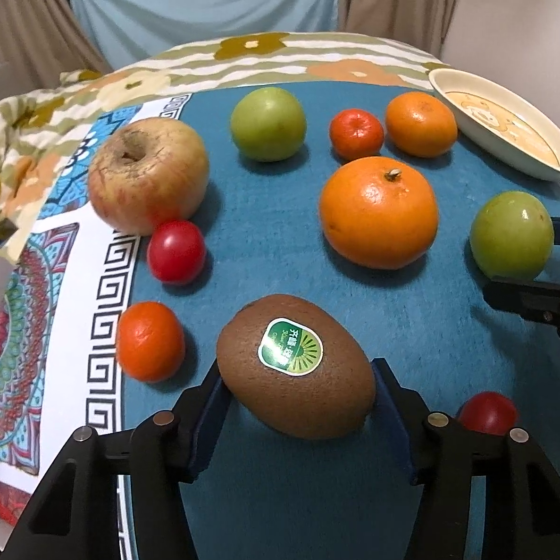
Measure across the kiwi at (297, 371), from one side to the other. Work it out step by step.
Actual size ≈ 4.5 cm
Edges: (257, 417), (339, 323)
Size in the image = √((339 − 257)² + (417 − 323)²) = 125 px
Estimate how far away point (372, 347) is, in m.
0.13
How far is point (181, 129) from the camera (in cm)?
13.0
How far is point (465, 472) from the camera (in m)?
0.05
